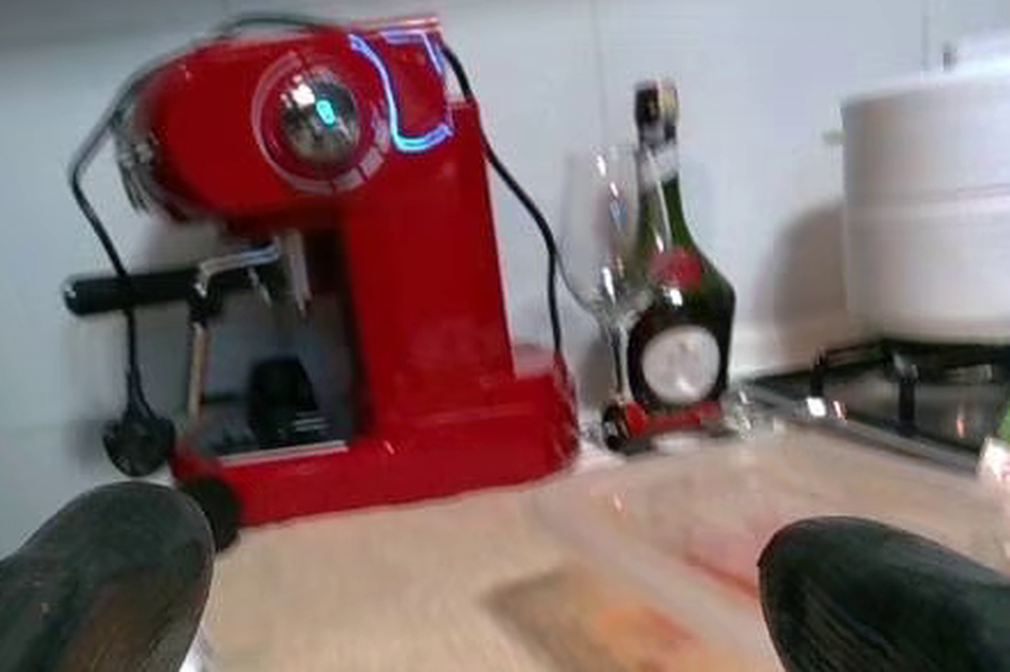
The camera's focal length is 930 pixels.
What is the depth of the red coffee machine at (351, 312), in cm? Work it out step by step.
Actual size ≈ 28.2 cm
Endpoints: (299, 25), (386, 504)
Size in pixels = √((386 - 299)² + (504 - 25)²) = 487 px
Distance from the camera = focal length × actual size / size in pixels = 930 × 28.2 / 487 = 53.9 cm
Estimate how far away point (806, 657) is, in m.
0.09
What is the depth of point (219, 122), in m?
0.52
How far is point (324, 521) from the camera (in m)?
0.56
